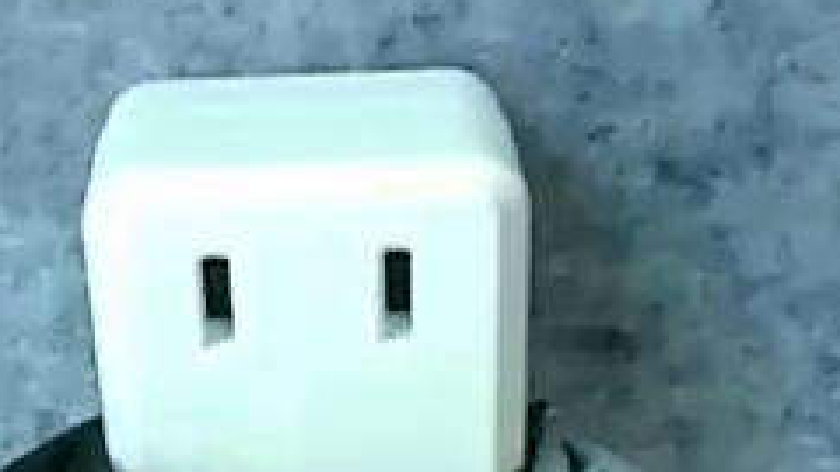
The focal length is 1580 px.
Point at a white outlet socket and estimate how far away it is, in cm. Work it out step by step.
Pixel: (306, 333)
Opposite edges: (107, 425), (527, 409)
Apparent size = √((527 − 107)² + (425 − 409)²) = 420 px
True size ≈ 2.9 cm
Distance = focal length × true size ÷ apparent size = 1580 × 2.9 ÷ 420 = 10.9 cm
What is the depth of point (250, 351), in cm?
10.7
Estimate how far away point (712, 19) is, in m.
0.113
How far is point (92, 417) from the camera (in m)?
0.121
